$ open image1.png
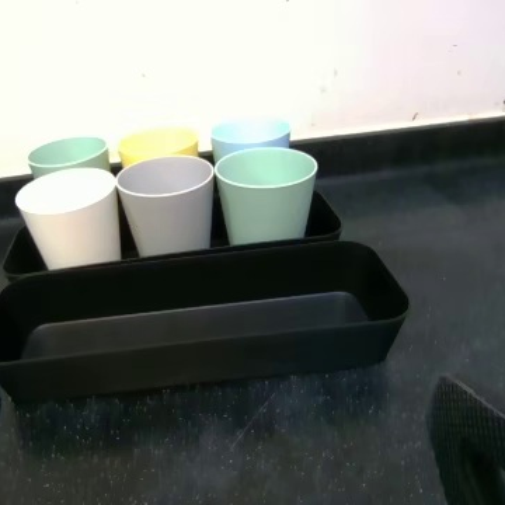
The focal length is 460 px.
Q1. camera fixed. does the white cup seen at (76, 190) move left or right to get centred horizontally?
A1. right

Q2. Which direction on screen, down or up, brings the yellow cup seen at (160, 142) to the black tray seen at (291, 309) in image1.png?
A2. down

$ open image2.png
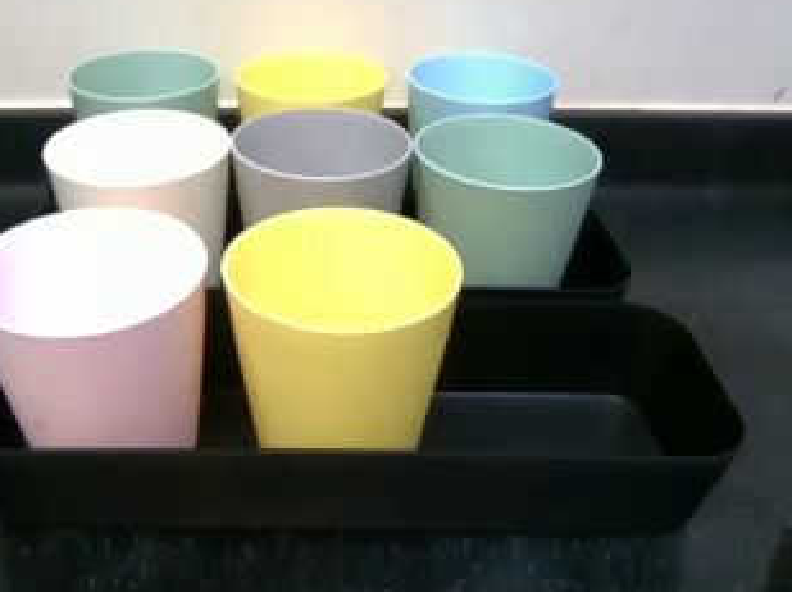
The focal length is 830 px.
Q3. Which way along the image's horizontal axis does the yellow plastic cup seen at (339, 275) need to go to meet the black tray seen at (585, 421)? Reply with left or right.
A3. right

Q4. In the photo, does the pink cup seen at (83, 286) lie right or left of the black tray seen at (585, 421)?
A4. left

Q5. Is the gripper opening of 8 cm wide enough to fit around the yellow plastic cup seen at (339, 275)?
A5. yes

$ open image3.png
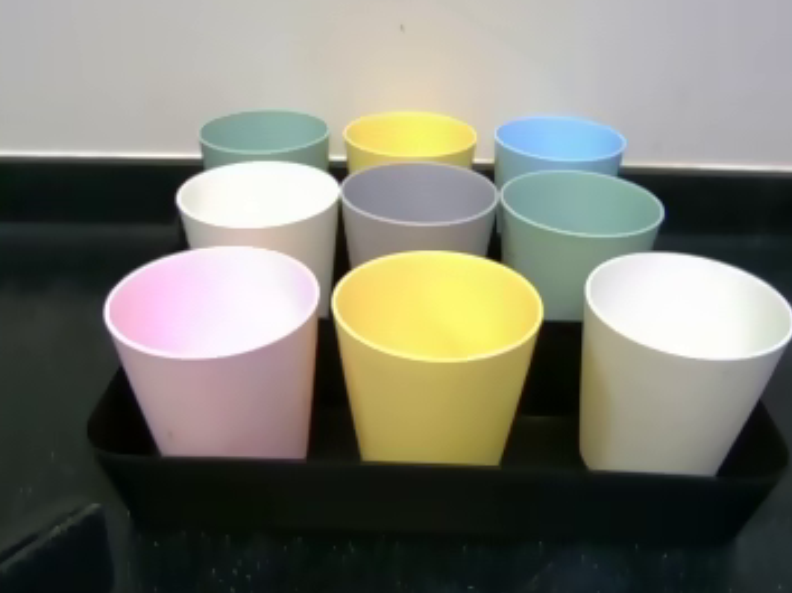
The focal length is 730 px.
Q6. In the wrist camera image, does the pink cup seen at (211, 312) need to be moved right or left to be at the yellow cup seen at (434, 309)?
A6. right

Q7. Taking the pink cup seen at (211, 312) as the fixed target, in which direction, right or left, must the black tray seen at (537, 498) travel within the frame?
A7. left

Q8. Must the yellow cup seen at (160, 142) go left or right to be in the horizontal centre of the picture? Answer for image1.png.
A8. right

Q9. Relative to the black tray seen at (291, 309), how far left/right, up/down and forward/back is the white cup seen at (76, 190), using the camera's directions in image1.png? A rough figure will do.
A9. left 16 cm, up 9 cm, forward 2 cm

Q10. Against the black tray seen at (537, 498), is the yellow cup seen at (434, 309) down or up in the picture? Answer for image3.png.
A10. up

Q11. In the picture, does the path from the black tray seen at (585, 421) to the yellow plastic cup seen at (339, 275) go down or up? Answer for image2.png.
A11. up

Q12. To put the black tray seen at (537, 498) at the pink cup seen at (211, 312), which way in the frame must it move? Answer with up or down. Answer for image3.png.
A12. up

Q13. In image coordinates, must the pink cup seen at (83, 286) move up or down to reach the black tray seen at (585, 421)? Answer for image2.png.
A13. down

